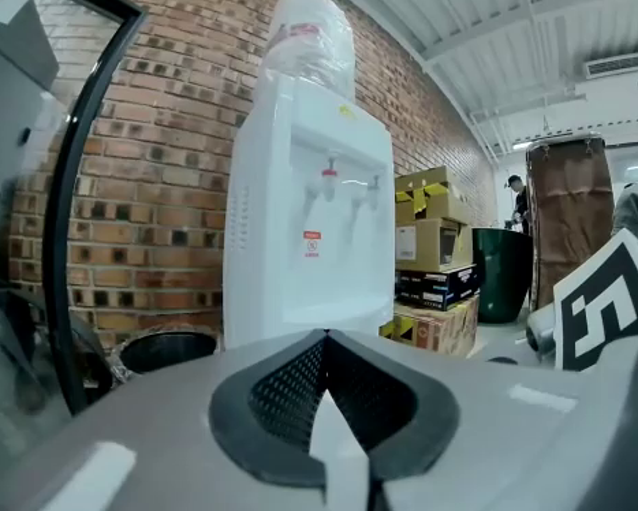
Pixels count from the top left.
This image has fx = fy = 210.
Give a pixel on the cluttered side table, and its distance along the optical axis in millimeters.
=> can't see any cluttered side table
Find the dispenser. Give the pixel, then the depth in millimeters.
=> (x=303, y=235), 324 millimeters
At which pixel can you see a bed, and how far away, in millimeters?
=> bed not visible
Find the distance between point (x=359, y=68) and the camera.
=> about 941 millimeters
